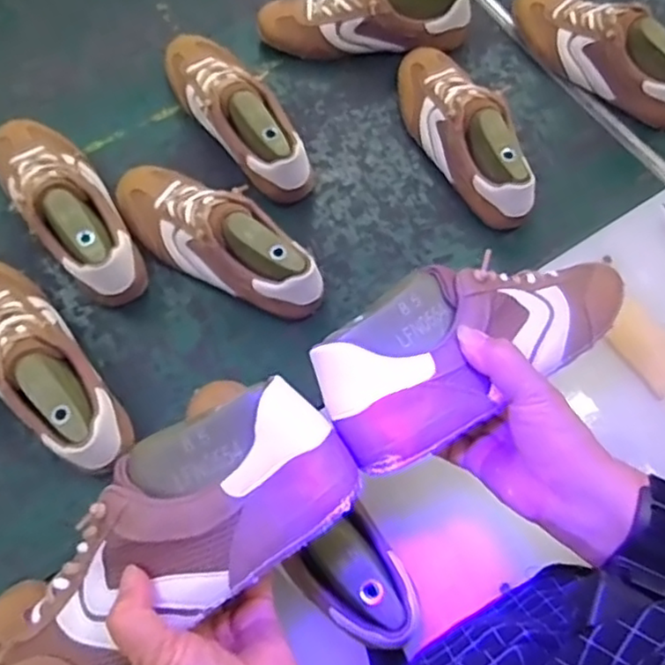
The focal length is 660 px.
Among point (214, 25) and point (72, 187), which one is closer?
point (72, 187)

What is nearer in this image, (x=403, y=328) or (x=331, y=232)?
(x=403, y=328)

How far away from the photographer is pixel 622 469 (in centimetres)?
36.7

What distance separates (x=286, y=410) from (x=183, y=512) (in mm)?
75

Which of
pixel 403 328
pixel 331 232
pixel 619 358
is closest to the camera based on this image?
pixel 403 328

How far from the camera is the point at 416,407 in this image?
14.54 inches

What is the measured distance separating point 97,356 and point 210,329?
117mm

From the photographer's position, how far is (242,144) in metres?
0.736

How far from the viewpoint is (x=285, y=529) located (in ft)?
1.171

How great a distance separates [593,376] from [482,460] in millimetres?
245

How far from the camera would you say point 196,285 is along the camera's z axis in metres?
0.729

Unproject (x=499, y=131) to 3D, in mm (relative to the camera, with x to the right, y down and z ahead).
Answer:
(179, -215, 686)

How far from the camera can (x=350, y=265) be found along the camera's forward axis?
2.404 feet

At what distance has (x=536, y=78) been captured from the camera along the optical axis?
0.826 metres

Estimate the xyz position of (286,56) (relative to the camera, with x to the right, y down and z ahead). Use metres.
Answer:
(-0.059, -0.360, 0.853)

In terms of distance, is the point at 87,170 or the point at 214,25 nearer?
the point at 87,170

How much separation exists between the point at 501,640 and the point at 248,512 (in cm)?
17.5

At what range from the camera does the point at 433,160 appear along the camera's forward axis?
770 millimetres

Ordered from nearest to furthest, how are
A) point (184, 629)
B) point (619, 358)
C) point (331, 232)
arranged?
point (184, 629)
point (619, 358)
point (331, 232)

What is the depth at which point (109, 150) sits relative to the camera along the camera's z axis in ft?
2.672

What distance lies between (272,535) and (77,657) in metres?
0.126

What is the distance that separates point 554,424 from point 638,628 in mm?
106

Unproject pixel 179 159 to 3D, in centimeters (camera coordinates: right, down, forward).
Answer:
(-18.5, -21.0, 80.8)
